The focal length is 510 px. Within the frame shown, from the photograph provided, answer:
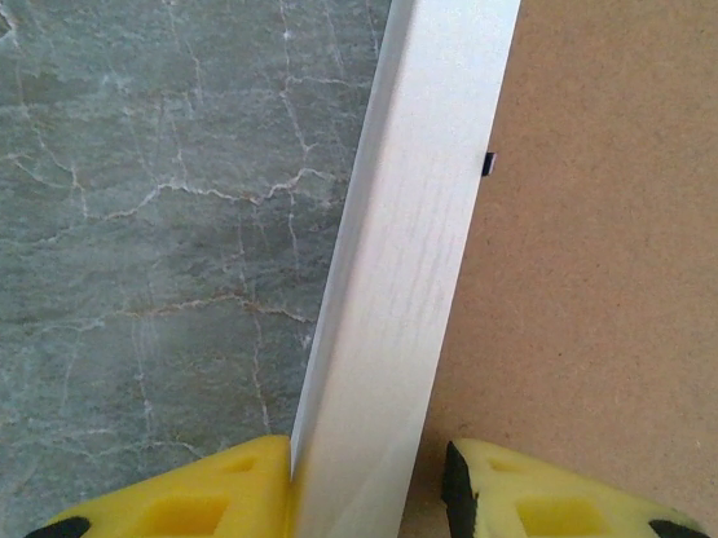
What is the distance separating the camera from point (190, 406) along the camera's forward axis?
0.337 feet

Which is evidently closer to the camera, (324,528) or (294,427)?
(324,528)

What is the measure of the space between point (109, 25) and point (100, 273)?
1.84 inches

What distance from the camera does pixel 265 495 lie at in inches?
2.76

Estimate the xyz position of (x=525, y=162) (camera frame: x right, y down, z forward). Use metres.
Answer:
(0.036, -0.023, 0.107)

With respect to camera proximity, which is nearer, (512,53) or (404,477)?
(404,477)

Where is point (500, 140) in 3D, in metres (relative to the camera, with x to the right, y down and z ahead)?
(0.030, -0.027, 0.106)

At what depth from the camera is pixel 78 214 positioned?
0.10m

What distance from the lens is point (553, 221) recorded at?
0.11m

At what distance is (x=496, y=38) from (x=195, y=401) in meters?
0.09

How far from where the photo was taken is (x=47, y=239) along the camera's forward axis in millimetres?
96

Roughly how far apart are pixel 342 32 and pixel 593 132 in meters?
0.06

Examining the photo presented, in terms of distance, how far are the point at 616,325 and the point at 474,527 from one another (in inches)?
2.62

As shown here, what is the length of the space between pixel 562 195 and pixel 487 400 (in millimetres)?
47

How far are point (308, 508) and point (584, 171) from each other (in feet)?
0.29

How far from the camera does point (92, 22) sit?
3.80 inches

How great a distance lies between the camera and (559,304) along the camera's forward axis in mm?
111

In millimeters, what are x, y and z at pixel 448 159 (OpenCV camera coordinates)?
(15, -18, 84)

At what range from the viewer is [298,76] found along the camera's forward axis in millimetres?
104

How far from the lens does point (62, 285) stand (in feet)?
0.32

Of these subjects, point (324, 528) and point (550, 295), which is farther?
point (550, 295)
